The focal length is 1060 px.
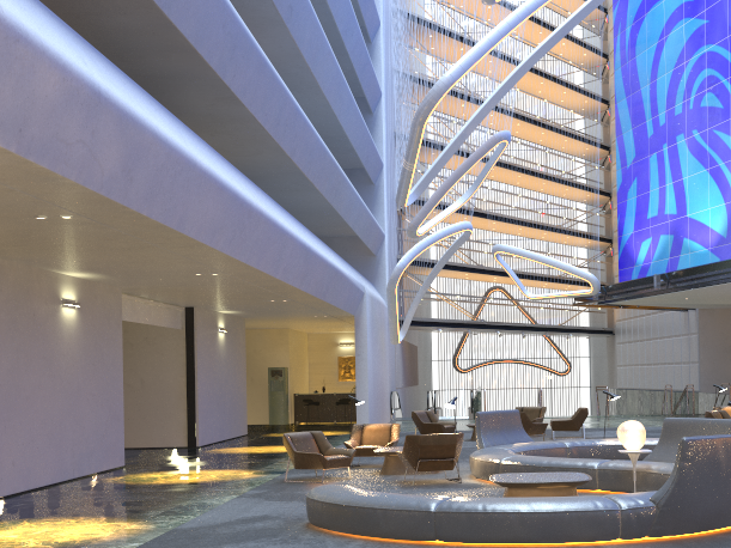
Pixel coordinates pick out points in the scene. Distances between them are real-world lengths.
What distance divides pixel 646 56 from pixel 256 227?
25446mm

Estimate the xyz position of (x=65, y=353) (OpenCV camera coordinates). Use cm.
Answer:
(-497, 134, 1808)

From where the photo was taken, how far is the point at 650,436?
25757mm

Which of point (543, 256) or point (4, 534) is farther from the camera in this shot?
point (543, 256)

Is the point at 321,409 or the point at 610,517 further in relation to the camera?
the point at 321,409

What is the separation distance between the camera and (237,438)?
2967 cm

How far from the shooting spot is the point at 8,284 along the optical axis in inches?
635

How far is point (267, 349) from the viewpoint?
38772 mm

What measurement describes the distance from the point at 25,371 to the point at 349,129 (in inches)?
640

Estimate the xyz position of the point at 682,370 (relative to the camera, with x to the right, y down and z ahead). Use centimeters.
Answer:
(1409, 424, 4605)

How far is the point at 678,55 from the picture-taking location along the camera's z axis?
35750 millimetres

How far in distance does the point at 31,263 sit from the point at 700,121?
2416cm

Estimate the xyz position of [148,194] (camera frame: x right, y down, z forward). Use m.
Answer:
(-2.34, -0.85, 11.90)

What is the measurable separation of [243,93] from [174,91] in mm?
2741

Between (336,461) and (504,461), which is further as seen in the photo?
(336,461)

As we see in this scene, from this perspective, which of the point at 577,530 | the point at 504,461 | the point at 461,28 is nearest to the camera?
the point at 577,530

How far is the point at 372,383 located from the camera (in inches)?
1276

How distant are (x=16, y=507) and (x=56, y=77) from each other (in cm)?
737

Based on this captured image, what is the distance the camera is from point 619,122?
40.4m

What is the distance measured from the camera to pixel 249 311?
28.8 meters

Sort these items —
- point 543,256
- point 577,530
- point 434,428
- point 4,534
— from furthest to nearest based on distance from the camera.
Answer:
point 543,256
point 434,428
point 4,534
point 577,530

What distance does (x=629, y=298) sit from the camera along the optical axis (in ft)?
123

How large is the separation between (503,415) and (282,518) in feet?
22.8
